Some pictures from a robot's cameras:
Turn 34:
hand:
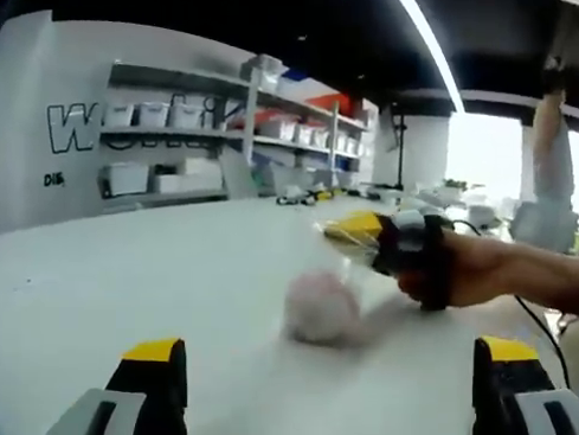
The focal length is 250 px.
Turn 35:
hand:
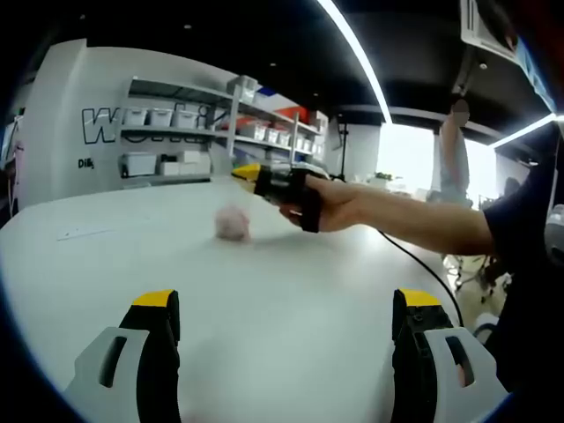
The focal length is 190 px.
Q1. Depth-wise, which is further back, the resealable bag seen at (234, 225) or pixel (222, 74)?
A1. pixel (222, 74)

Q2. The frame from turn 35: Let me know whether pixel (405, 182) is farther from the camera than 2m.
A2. no

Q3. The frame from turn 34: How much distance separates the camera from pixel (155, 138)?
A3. 2.24m

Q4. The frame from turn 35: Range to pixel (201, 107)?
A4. 2.29m

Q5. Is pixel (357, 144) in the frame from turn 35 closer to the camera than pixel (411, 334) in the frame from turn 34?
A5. no

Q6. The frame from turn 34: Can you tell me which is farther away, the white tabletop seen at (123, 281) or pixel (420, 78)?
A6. pixel (420, 78)

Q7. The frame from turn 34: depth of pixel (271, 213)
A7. 0.90m

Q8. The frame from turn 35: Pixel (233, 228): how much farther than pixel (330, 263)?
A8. 0.04m

